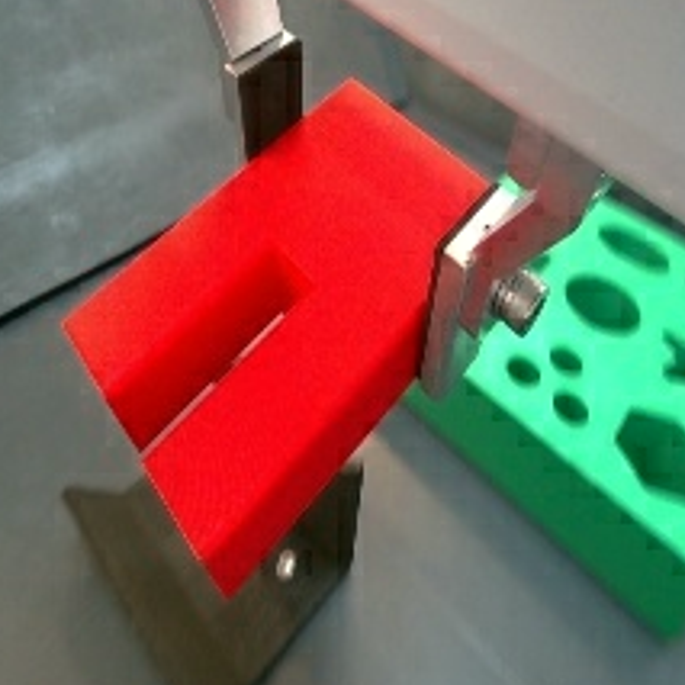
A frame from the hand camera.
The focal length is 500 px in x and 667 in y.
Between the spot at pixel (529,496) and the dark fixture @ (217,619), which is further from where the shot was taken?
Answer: The spot at pixel (529,496).
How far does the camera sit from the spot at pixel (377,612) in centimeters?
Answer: 27.3 centimeters.
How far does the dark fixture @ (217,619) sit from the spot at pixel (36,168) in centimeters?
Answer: 31.4 centimeters.
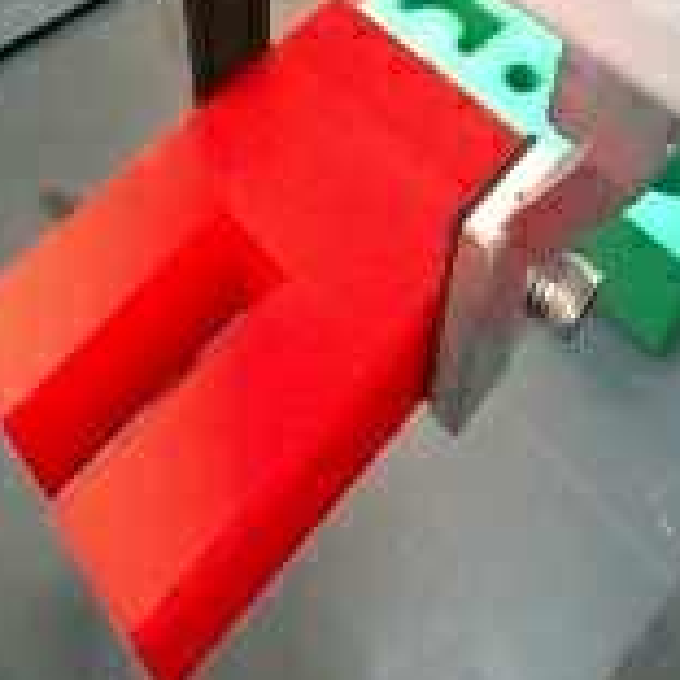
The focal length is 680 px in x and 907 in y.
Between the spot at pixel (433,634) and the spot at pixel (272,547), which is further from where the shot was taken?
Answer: The spot at pixel (433,634).
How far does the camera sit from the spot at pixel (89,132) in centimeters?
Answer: 45.4 centimeters.
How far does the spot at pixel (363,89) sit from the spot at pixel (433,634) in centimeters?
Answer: 19.5 centimeters.
